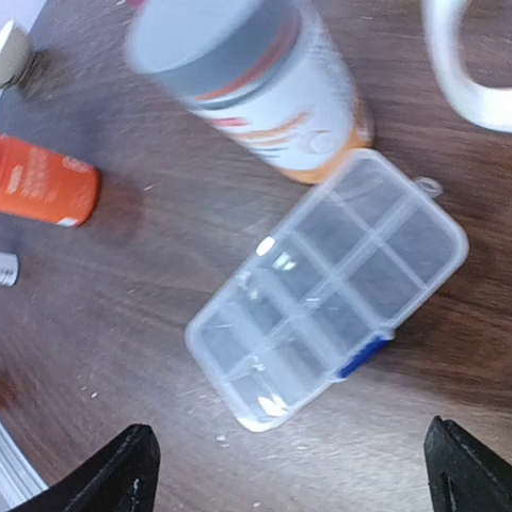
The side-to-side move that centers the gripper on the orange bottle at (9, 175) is 7.4 inches to the left.
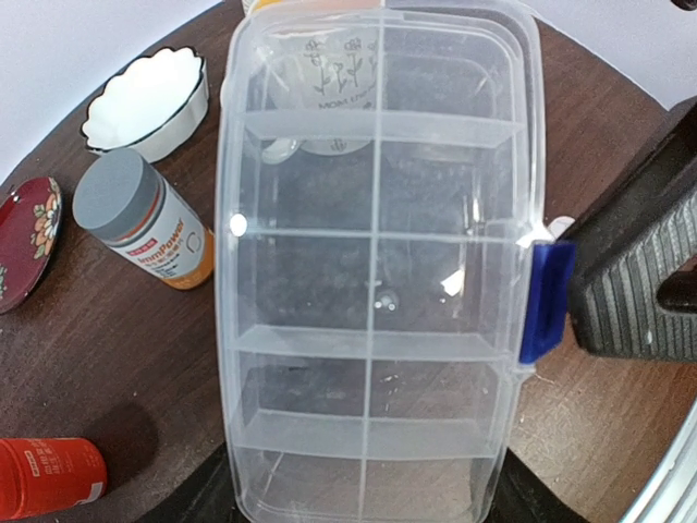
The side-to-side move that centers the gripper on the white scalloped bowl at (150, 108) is 8.6 inches to the left.
